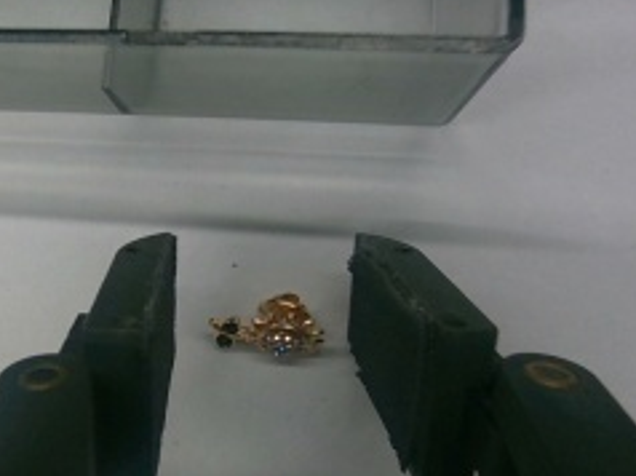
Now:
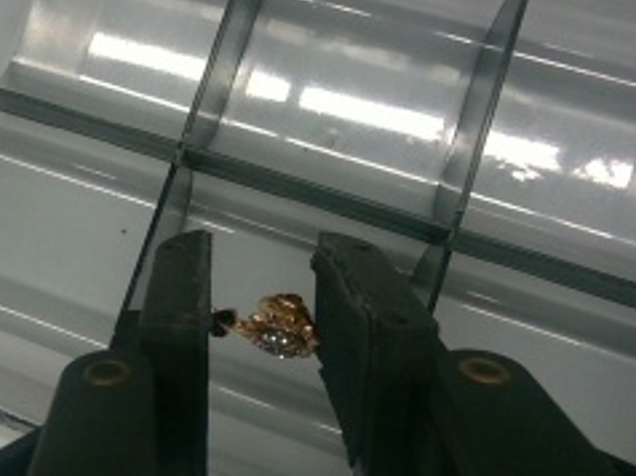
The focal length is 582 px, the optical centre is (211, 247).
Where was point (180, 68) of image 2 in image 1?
out of view
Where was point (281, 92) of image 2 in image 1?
out of view
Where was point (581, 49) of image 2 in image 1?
out of view
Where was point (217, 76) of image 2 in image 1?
out of view
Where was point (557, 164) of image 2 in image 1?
out of view
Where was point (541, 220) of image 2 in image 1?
out of view
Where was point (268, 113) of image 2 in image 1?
out of view
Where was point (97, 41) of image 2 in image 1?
out of view
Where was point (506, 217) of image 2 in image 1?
out of view
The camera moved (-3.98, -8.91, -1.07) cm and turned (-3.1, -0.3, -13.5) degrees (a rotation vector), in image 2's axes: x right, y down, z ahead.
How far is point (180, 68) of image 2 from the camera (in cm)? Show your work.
Same point in image 1: out of view, so can't triangulate
Estimated depth ≈ 15.1 cm
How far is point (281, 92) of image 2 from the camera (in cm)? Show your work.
Same point in image 1: out of view, so can't triangulate
Estimated depth ≈ 14.6 cm
